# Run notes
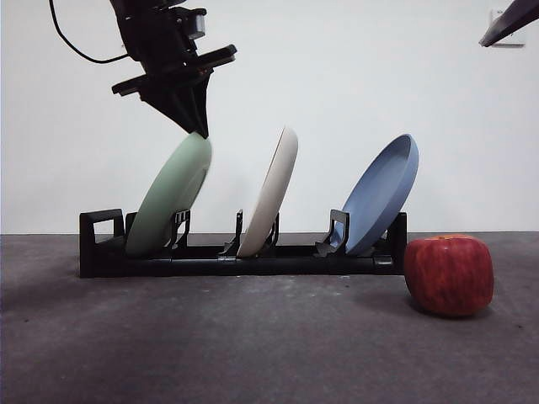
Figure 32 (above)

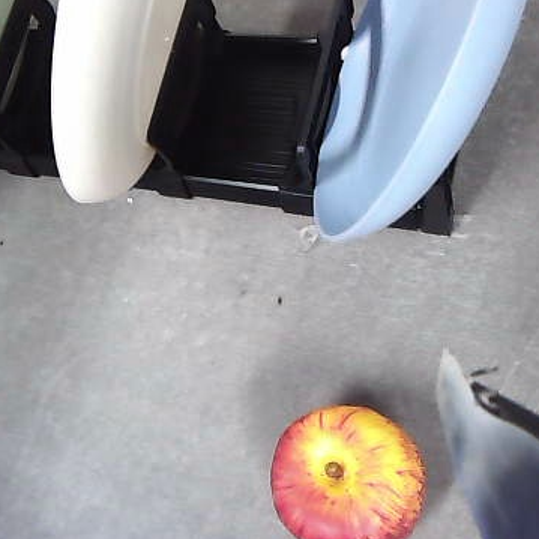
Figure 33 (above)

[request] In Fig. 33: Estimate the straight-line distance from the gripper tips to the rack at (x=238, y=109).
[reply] ~34.1 centimetres
